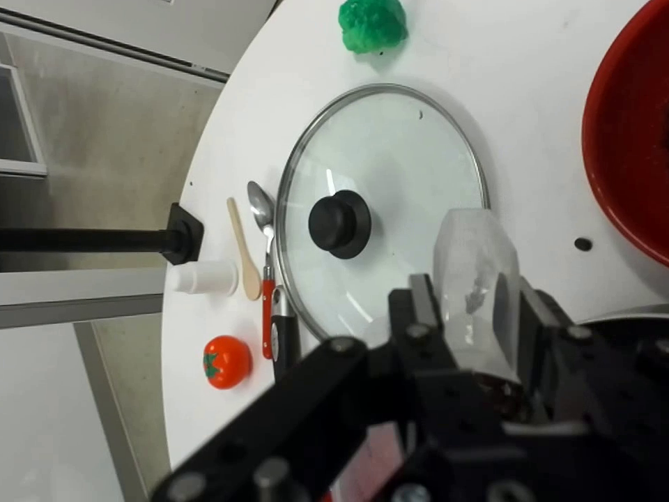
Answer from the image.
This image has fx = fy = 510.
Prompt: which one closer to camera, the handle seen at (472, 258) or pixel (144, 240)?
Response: The handle seen at (472, 258)

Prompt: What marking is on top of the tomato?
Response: Green, leaf-like shape

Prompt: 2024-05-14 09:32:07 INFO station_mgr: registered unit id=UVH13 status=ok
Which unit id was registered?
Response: The registered unit id was UVH13.

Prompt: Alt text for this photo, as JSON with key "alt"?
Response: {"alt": "A robot gripper above a white table with a lid, utensils, a toy tomato and a red bowl"}

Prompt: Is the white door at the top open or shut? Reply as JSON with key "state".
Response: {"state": "unclear"}

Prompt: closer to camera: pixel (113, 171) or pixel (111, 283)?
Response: Pixel (111, 283)

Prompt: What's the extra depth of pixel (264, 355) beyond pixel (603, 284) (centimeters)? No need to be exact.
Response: 26 cm

